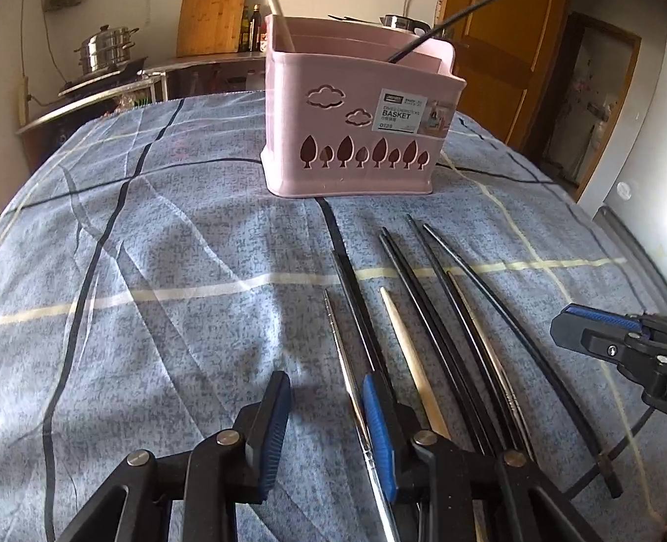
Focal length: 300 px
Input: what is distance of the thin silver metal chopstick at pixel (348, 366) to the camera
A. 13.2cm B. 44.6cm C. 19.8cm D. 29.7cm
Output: A
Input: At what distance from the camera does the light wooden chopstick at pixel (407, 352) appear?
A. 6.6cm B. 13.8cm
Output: B
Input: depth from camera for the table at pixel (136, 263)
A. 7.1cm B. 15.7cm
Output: B
